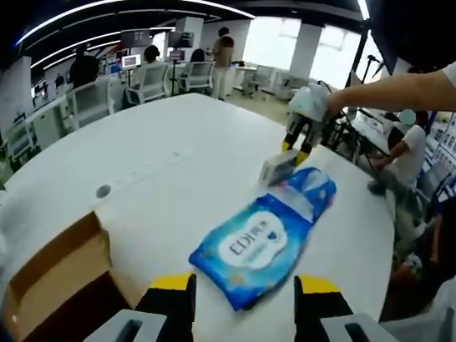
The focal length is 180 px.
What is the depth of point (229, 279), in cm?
20.5
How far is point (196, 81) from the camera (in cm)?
250.8
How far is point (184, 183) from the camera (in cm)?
37.0
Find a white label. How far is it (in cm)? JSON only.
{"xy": [250, 248], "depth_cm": 24.0}
